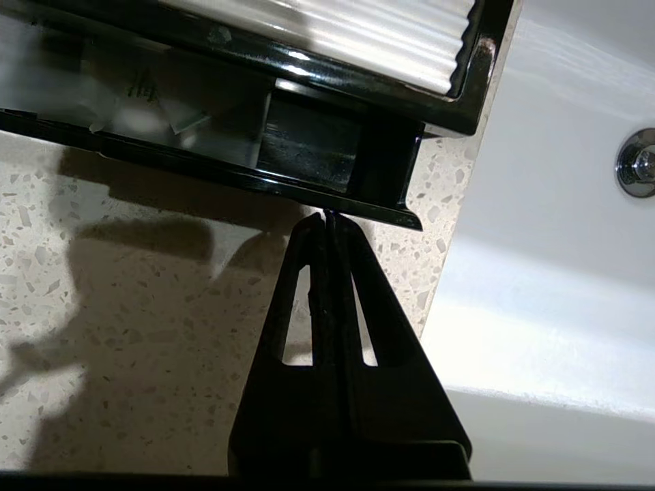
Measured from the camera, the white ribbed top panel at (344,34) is 11 centimetres away.
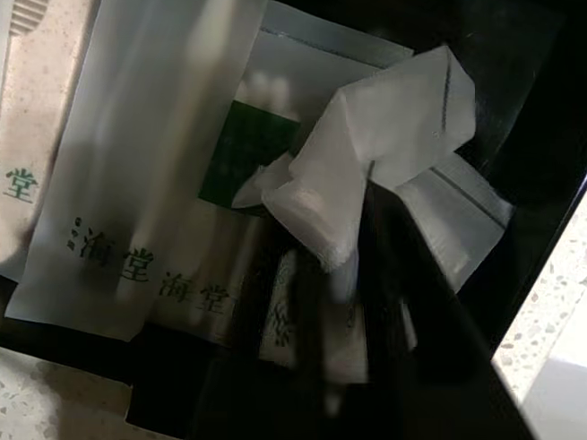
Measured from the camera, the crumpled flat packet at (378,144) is 13 centimetres away.
